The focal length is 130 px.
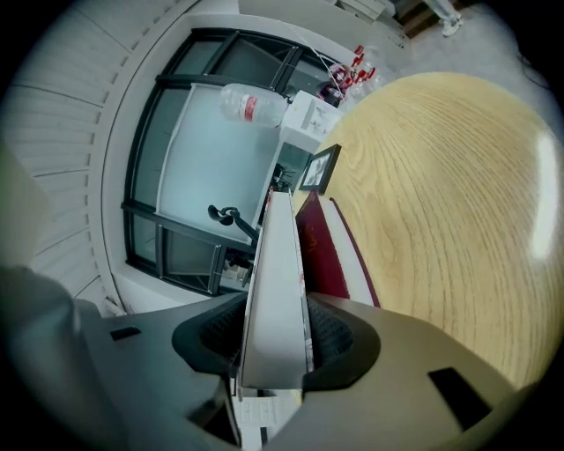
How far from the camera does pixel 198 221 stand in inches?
55.82

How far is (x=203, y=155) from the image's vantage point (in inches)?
47.58

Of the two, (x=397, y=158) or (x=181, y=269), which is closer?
(x=397, y=158)

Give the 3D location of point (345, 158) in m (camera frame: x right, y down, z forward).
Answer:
(0.131, -0.139, 0.234)

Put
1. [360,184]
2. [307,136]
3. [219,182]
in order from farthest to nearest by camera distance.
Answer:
[219,182], [307,136], [360,184]

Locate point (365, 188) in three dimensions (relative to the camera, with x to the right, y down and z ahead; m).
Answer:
(0.124, -0.058, 0.171)

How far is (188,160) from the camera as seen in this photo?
1195 mm

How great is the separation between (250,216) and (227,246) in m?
0.440

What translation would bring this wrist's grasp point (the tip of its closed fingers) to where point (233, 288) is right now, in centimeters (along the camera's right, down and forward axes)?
(-73.6, 90.7, 182.2)

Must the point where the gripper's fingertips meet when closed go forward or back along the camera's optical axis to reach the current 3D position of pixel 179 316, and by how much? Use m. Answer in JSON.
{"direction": "back", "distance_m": 0.044}

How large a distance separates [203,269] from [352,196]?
211.7cm

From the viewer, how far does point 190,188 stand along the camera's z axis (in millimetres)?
1291

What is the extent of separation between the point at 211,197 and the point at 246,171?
0.478 meters

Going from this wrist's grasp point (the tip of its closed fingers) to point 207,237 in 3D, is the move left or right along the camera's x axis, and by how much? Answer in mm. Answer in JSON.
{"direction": "left", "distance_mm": 820}

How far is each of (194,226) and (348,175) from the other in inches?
65.39

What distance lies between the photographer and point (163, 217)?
127.7 cm

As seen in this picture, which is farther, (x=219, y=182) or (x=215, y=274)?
(x=215, y=274)

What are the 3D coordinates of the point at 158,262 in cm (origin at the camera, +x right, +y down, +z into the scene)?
(-165.0, 48.0, 139.7)

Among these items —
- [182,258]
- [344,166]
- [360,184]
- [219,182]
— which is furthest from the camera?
[182,258]

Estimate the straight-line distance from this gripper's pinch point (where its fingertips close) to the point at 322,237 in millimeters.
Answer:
95

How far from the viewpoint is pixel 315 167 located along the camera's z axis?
0.349 metres

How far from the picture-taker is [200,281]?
1755 mm

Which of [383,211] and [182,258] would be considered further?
[182,258]

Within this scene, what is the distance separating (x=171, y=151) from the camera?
112.5cm

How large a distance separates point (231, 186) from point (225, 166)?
0.218 m

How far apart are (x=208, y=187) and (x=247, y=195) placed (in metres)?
0.440

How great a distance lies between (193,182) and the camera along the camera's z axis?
1.279 m
